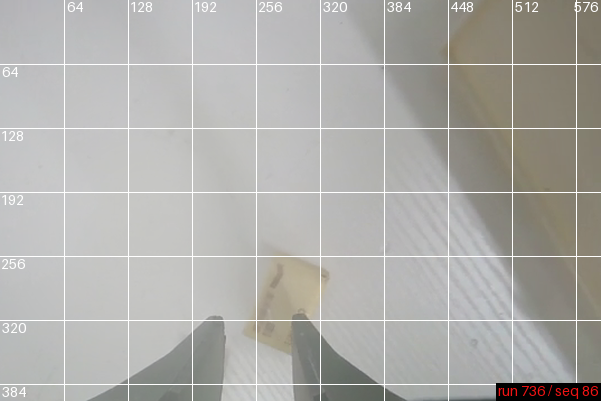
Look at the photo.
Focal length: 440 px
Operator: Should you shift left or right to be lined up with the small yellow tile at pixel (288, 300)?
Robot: right
